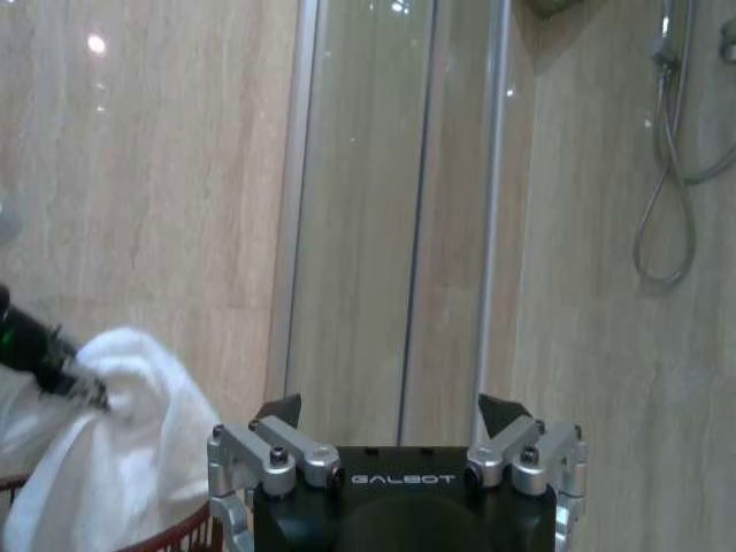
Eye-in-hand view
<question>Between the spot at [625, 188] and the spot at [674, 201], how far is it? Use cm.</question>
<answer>11.9 cm.</answer>
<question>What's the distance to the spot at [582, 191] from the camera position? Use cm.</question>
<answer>112.7 cm.</answer>
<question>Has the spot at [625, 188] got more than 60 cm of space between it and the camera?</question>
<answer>Yep.</answer>
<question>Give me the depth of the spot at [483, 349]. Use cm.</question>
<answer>42.4 cm.</answer>
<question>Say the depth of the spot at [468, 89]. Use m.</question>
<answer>0.460 m.</answer>
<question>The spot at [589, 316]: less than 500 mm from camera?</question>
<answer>Nope.</answer>
